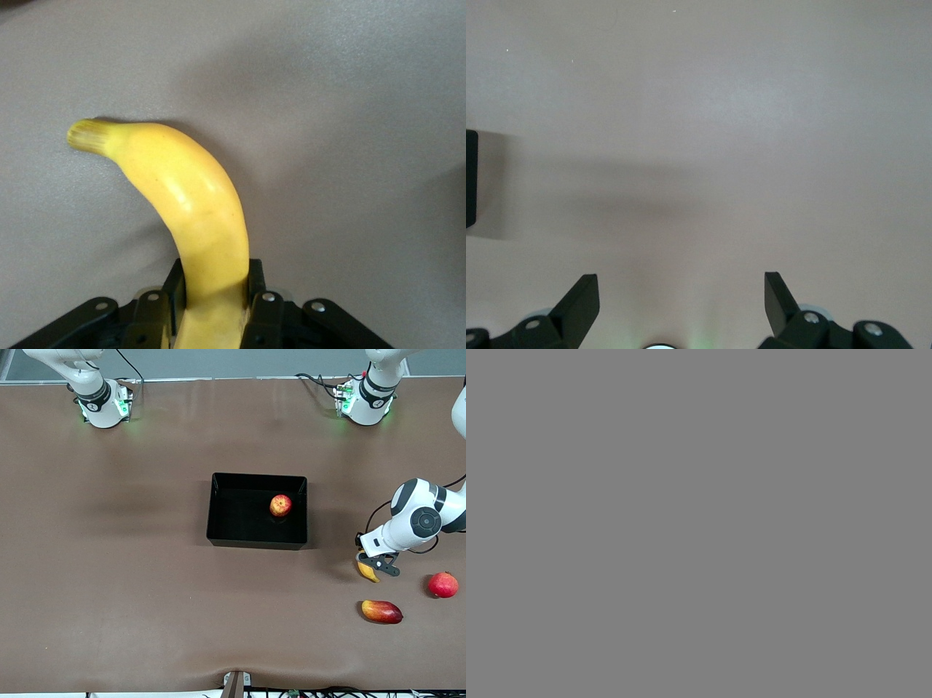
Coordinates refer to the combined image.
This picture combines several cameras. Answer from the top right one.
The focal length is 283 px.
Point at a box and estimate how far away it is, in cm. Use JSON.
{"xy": [471, 179], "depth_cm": 62.4}
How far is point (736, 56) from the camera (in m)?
0.590
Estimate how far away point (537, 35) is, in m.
0.588
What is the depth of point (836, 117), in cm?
60.9
